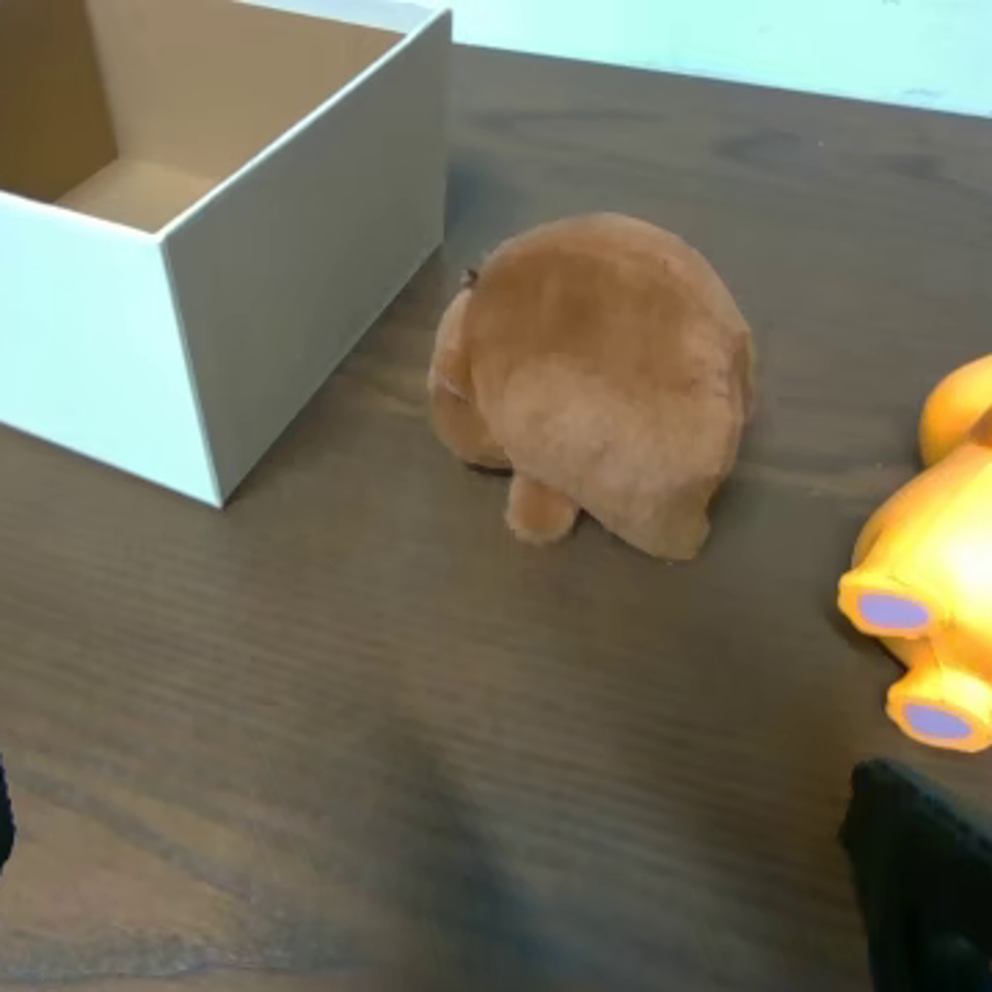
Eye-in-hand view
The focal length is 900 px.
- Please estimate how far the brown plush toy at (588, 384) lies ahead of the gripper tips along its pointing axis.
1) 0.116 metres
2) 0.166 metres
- 2
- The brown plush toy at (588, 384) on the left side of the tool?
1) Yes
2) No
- 2
